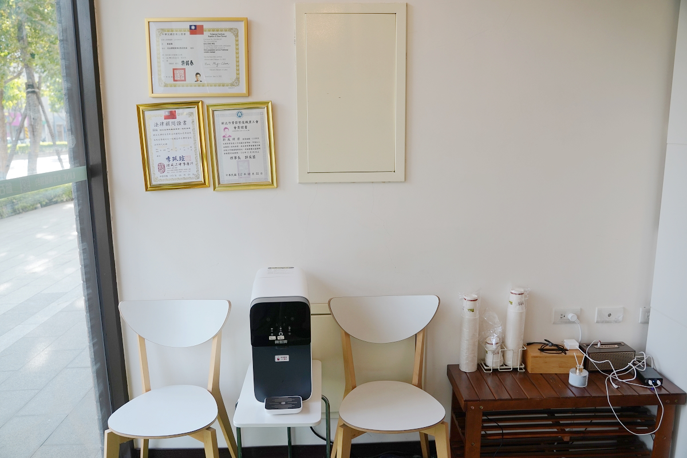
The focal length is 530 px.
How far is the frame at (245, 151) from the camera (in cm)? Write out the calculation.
Edges: (241, 102), (241, 189)
Real size ≈ 33.8 cm
Size in the image = 189 − 102 = 87 px
Depth = focal length × real size ÷ size in the image = 530 × 33.8 ÷ 87 = 205.9 cm
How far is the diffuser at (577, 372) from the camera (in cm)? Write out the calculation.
Edges: (575, 353), (571, 385)
Real size ≈ 12.5 cm
Size in the image = √((575 − 571)² + (385 − 353)²) = 32 px
Depth = focal length × real size ÷ size in the image = 530 × 12.5 ÷ 32 = 207.0 cm
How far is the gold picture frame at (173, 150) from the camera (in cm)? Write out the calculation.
Edges: (168, 102), (175, 189)
Real size ≈ 33.5 cm
Size in the image = √((175 − 168)² + (189 − 102)²) = 87 px
Depth = focal length × real size ÷ size in the image = 530 × 33.5 ÷ 87 = 204.1 cm
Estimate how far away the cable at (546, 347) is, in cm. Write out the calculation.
Edges: (525, 344), (567, 349)
Real size ≈ 17.5 cm
Size in the image = √((567 − 525)² + (349 − 344)²) = 42 px
Depth = focal length × real size ÷ size in the image = 530 × 17.5 ÷ 42 = 220.8 cm
